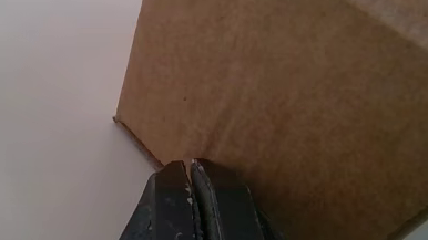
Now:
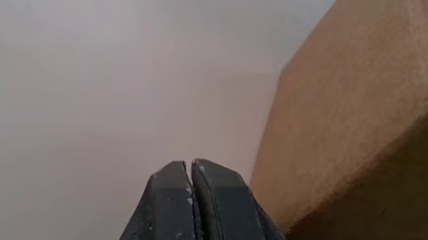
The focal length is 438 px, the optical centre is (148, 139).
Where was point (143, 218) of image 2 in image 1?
on the gripper
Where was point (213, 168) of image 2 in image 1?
on the gripper
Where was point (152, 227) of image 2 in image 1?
on the gripper
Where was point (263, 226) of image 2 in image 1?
on the gripper
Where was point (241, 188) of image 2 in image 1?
on the gripper
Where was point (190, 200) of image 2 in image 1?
on the gripper
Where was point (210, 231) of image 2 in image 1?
on the gripper
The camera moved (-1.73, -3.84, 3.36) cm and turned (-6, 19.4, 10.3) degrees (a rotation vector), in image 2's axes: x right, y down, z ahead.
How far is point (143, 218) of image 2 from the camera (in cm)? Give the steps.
In image 1: it moves with the camera, so can't triangulate
Depth ≈ 7.3 cm
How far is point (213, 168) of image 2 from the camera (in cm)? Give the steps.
In image 1: it moves with the camera, so can't triangulate
Depth ≈ 8.2 cm
